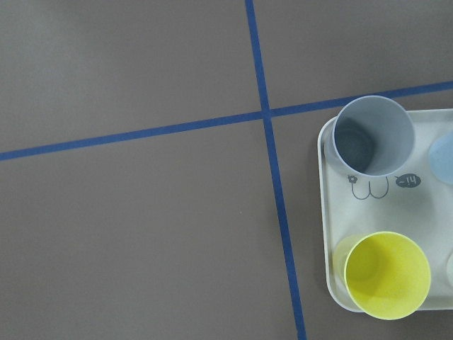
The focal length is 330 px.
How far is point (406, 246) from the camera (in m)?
0.314
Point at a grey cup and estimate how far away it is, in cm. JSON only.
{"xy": [373, 135], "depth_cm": 37.0}
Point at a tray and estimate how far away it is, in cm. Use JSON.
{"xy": [336, 213], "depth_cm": 38.8}
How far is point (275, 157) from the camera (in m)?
0.402
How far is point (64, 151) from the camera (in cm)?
42.3
